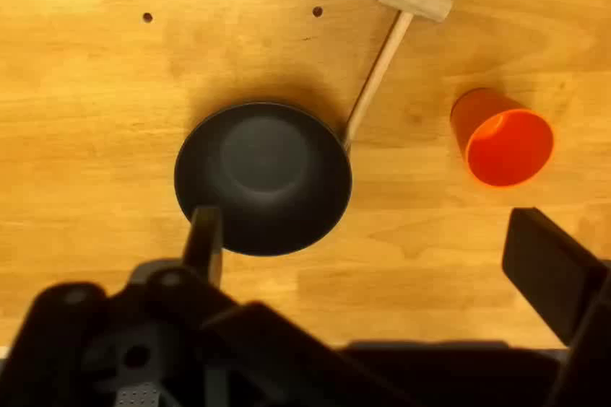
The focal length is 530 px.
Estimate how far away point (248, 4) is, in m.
0.49
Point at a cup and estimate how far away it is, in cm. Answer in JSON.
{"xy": [505, 136], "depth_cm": 52.9}
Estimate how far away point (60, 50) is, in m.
0.52
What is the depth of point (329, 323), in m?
0.68
